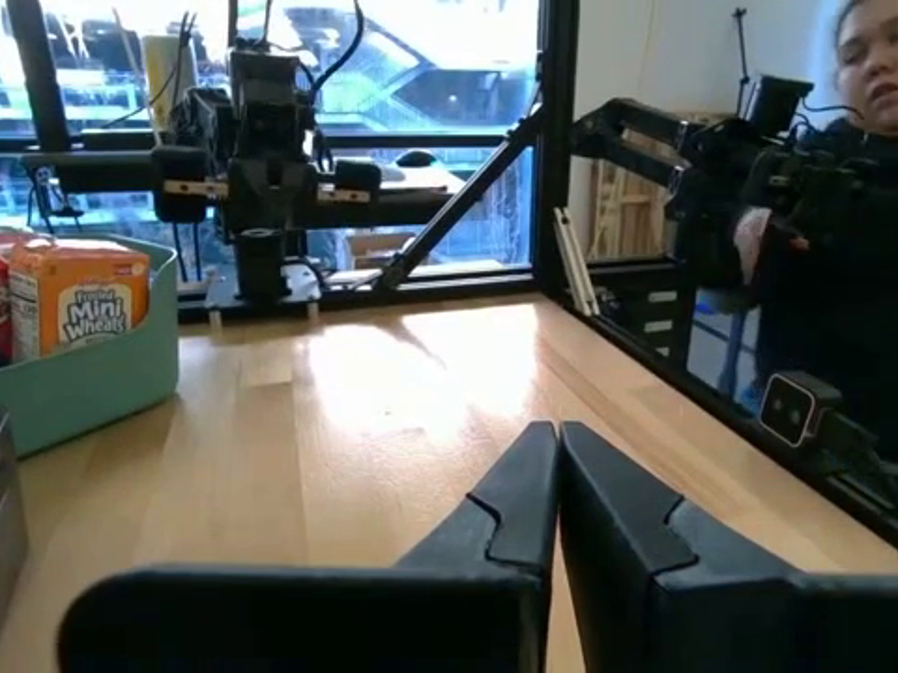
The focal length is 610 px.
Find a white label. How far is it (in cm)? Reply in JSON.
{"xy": [23, 283], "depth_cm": 40.7}
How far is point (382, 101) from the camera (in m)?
2.932
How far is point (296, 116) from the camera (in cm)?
52.7
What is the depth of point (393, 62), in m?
2.873
